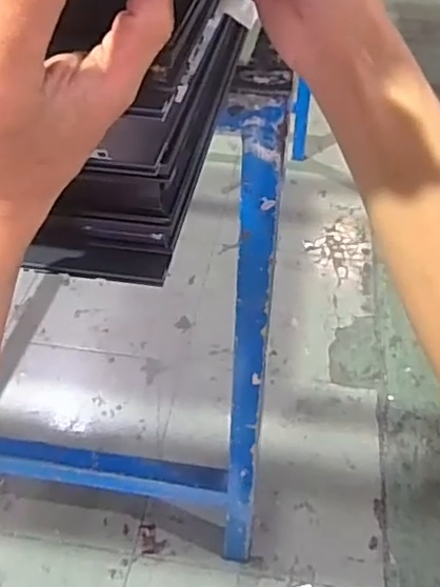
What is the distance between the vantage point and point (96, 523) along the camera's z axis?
106.6cm

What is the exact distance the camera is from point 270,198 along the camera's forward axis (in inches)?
23.04

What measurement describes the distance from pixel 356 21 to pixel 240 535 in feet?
2.717

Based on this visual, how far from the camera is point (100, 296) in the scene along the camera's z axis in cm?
144.5

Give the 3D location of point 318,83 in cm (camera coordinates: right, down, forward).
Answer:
(4.9, -10.6, 31.6)

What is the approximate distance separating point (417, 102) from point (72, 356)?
1121 millimetres

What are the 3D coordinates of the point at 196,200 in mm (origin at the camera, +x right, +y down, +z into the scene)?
(-55, -218, 1479)

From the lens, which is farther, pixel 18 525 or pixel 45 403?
pixel 45 403

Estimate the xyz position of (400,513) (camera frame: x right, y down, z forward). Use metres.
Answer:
(0.295, 0.356, 1.085)

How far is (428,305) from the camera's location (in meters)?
0.309

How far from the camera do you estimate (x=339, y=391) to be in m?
1.271

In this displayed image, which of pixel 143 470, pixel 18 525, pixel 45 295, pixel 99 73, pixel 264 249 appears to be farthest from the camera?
pixel 45 295

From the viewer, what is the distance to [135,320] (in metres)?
1.409

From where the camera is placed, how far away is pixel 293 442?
1.182 m

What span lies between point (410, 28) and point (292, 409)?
191.3cm

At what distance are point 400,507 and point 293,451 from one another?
7.78 inches

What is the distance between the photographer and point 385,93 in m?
0.299

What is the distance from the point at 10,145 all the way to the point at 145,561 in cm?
92.0

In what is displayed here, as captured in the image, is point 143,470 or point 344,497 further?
point 344,497

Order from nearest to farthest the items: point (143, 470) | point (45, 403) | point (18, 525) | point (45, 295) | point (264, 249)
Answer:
point (264, 249)
point (143, 470)
point (18, 525)
point (45, 403)
point (45, 295)

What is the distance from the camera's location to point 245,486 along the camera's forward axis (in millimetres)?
909

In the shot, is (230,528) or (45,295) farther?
(45,295)
